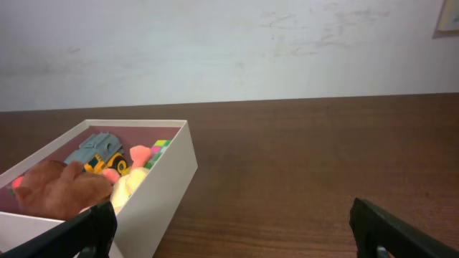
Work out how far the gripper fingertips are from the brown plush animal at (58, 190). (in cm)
roughly 27.0cm
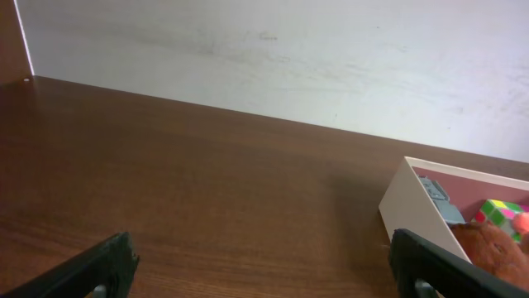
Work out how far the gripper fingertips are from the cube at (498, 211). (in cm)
roughly 40.2cm
